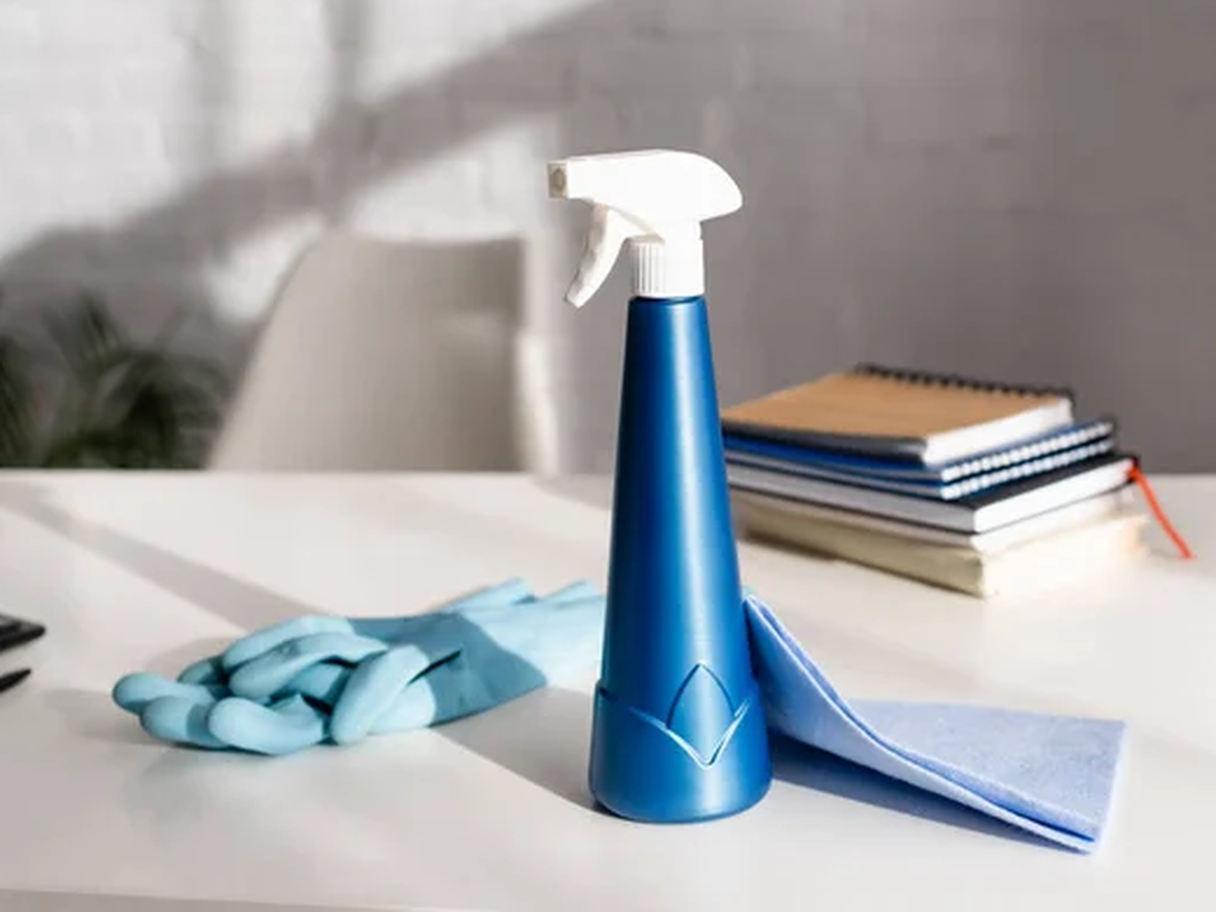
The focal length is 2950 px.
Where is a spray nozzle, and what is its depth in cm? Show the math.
Position in the image: (645, 215)
Edges: (554, 197), (741, 206)
Size in pixels = sqrt((741 - 554)**2 + (206 - 197)**2) = 187 px
Real size ~ 7.5 cm
Distance = focal length * real size / size in pixels = 2950 * 7.5 / 187 = 118.3 cm
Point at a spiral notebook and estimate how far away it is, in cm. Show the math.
Position in the image: (904, 416)
Edges: (722, 416), (1072, 411)
Size in pixels = sqrt((1072 - 722)**2 + (416 - 411)**2) = 350 px
Real size ~ 19.0 cm
Distance = focal length * real size / size in pixels = 2950 * 19.0 / 350 = 160.1 cm
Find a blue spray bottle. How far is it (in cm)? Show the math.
Position in the image: (666, 511)
Edges: (647, 152), (685, 819)
Size in pixels = sqrt((685 - 647)**2 + (819 - 152)**2) = 668 px
Real size ~ 27.4 cm
Distance = focal length * real size / size in pixels = 2950 * 27.4 / 668 = 121.0 cm
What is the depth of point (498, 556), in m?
1.611
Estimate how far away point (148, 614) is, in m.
1.507
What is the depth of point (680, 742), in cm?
120.5
